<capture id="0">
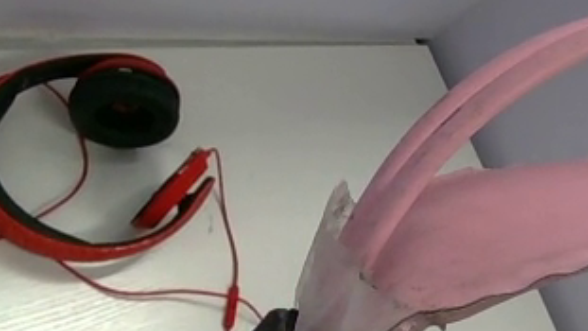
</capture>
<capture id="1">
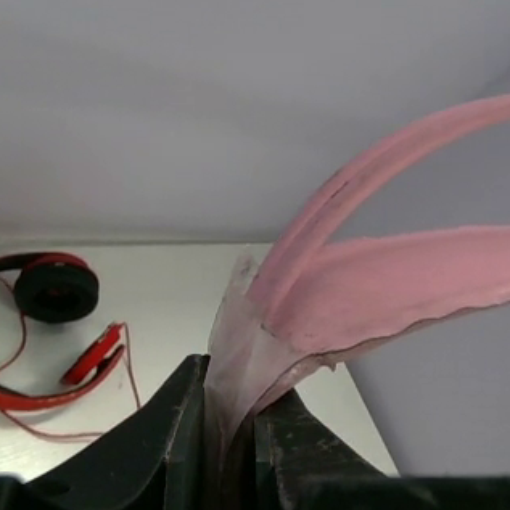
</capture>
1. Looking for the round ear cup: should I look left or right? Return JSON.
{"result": "left"}
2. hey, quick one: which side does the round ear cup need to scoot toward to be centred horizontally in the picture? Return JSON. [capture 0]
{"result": "right"}
